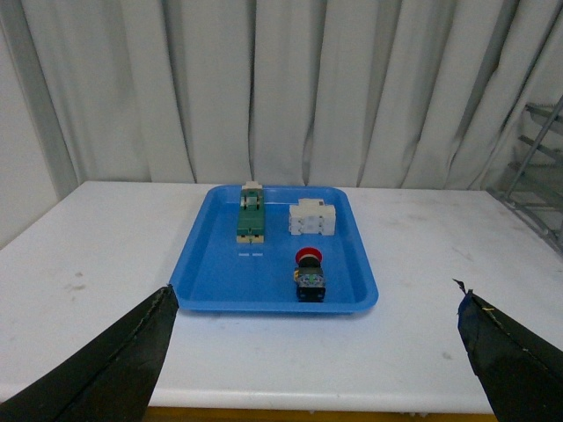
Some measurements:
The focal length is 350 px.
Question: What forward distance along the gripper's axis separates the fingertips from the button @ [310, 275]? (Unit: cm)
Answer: Around 28.3 cm forward.

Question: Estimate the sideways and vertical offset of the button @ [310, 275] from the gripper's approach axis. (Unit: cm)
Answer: It's 3.0 cm right and 22.9 cm down in the gripper's frame.

